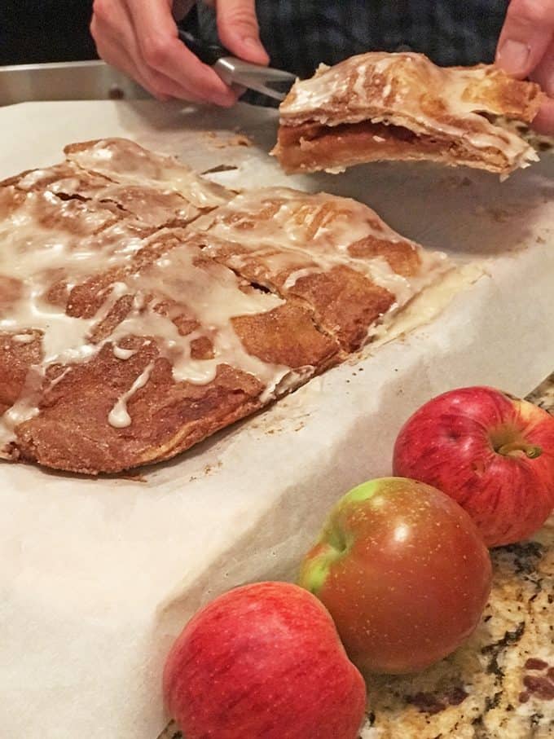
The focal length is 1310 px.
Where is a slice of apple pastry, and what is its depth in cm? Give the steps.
Position in the image: (406, 116)
Edges: (282, 116), (536, 113)
Span in the image = √((536 − 282)² + (116 − 113)²) = 254 px
True span ≈ 12.7 cm
Distance from the camera = focal length × true span ÷ span in the image = 1310 × 12.7 ÷ 254 = 65.5 cm
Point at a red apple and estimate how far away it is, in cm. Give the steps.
Position in the image: (400, 574)
Edges: (379, 479), (418, 668)
Span in the image = √((418 − 379)² + (668 − 479)²) = 193 px
True span ≈ 7.0 cm
Distance from the camera = focal length × true span ÷ span in the image = 1310 × 7.0 ÷ 193 = 47.5 cm
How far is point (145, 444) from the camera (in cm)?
54.9
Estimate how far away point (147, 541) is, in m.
0.51
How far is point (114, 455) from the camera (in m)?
0.55
